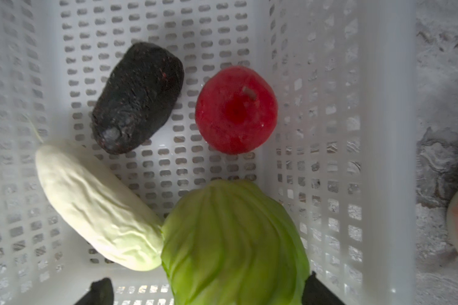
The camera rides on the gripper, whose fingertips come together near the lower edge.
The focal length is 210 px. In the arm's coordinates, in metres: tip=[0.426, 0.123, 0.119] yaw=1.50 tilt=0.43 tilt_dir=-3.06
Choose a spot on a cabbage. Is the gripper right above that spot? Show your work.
Cabbage: pixel (236, 266)
Where the gripper would land: (206, 286)
Gap right in the image ≈ 0.014 m
Gap up in the image ≈ 0.008 m
Image right, in the arm's axes = (cos(yaw), sin(yaw)) = (cos(1.50), sin(1.50)) = (0.071, 0.997)
Image up, in the arm's axes = (-sin(yaw), cos(yaw)) = (-0.997, 0.071)
Move = gap right × image right + gap up × image up = 0.014 × (0.071, 0.997) + 0.008 × (-0.997, 0.071) = (-0.007, 0.015) m
Target = tip + move = (0.426, 0.123) + (-0.007, 0.015) = (0.419, 0.138) m
Distance to move = √((-0.007)² + 0.015²) = 0.017 m
Lined up (within 0.02 m)? 0.017 < 0.02, so yes
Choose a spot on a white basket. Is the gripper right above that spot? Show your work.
White basket: pixel (23, 53)
Where the gripper would land: (206, 286)
Gap right in the image ≈ -0.156 m
Gap up in the image ≈ 0.138 m
Image right, in the arm's axes = (cos(yaw), sin(yaw)) = (cos(1.50), sin(1.50)) = (0.071, 0.997)
Image up, in the arm's axes = (-sin(yaw), cos(yaw)) = (-0.997, 0.071)
Move = gap right × image right + gap up × image up = -0.156 × (0.071, 0.997) + 0.138 × (-0.997, 0.071) = (-0.149, -0.146) m
Target = tip + move = (0.426, 0.123) + (-0.149, -0.146) = (0.277, -0.023) m
Distance to move = √((-0.149)² + (-0.146)²) = 0.209 m
Lined up (within 0.02 m)? 0.209 ≥ 0.02, so no
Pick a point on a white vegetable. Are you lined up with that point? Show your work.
White vegetable: pixel (97, 205)
Where the gripper would land: (206, 286)
Gap right in the image ≈ -0.084 m
Gap up in the image ≈ 0.025 m
Image right, in the arm's axes = (cos(yaw), sin(yaw)) = (cos(1.50), sin(1.50)) = (0.071, 0.997)
Image up, in the arm's axes = (-sin(yaw), cos(yaw)) = (-0.997, 0.071)
Move = gap right × image right + gap up × image up = -0.084 × (0.071, 0.997) + 0.025 × (-0.997, 0.071) = (-0.031, -0.082) m
Target = tip + move = (0.426, 0.123) + (-0.031, -0.082) = (0.395, 0.041) m
Distance to move = √((-0.031)² + (-0.082)²) = 0.088 m
Lined up (within 0.02 m)? 0.088 ≥ 0.02, so no
